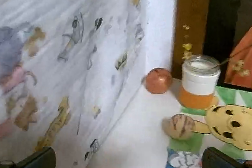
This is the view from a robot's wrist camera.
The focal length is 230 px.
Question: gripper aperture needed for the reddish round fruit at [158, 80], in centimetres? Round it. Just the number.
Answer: 7

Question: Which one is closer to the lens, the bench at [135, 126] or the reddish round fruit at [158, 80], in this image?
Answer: bench

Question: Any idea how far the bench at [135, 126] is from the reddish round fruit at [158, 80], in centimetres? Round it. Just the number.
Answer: 14

